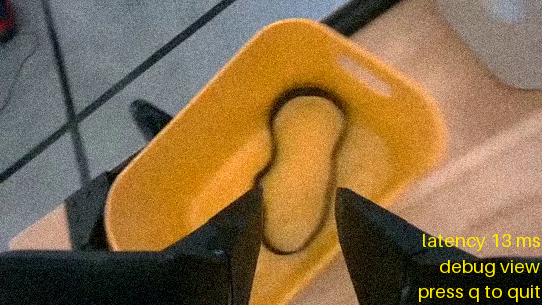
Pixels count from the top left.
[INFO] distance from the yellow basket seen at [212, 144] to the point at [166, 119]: 80mm
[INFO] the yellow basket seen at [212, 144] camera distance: 230mm
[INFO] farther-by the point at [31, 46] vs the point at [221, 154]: 1798mm
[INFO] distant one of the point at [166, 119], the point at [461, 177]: the point at [166, 119]
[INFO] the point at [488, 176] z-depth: 192mm
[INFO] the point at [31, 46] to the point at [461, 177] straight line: 2816mm
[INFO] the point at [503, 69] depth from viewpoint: 198mm
